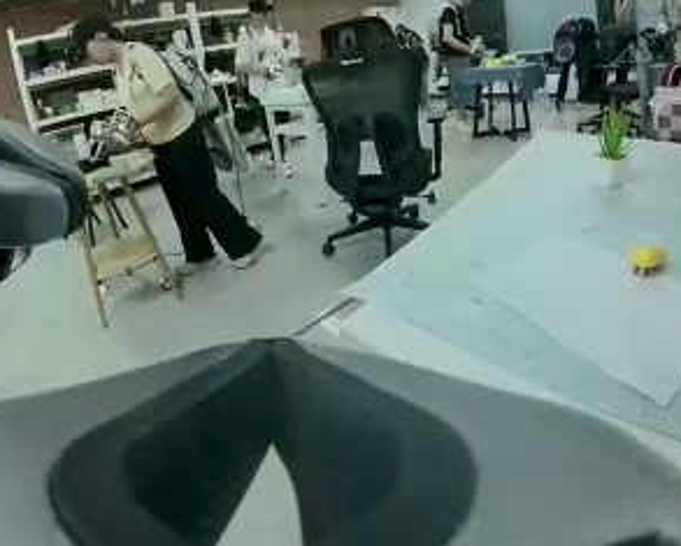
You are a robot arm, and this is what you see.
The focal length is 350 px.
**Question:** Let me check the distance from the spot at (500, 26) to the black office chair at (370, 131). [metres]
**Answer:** 5.646 m

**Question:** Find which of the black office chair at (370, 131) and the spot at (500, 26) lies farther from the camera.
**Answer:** Farther: the spot at (500, 26)

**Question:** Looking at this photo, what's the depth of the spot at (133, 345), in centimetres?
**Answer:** It's about 143.9 cm away.

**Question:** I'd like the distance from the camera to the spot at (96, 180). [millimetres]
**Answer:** The camera is 1228 mm from the spot at (96, 180).

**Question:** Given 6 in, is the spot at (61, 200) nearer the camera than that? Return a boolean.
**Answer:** true

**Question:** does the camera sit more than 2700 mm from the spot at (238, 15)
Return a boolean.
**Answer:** true

